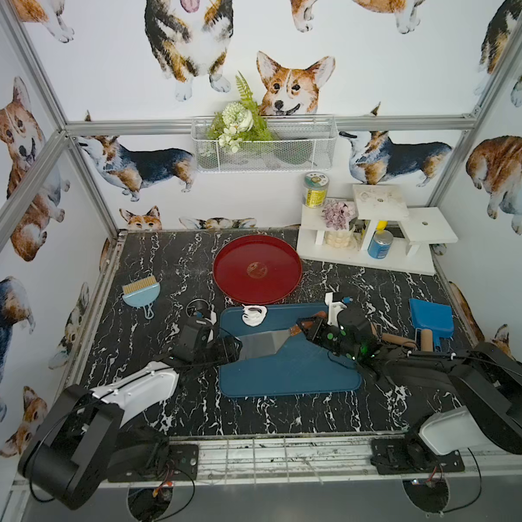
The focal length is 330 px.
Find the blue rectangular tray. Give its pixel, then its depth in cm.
(299, 367), 89.5 cm
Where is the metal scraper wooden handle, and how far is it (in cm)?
(253, 346), 88.8 cm
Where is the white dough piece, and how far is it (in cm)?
(253, 315), 98.8 cm
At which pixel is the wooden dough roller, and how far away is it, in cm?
(426, 334), 93.6 cm
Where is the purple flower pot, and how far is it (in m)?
(340, 216), 0.967 m
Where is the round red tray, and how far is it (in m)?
(257, 269), 1.119 m
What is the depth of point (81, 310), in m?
1.05
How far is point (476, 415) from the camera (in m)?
0.47
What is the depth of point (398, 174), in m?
1.10
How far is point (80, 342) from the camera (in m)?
1.00
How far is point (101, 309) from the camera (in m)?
1.03
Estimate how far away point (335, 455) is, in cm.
76.8
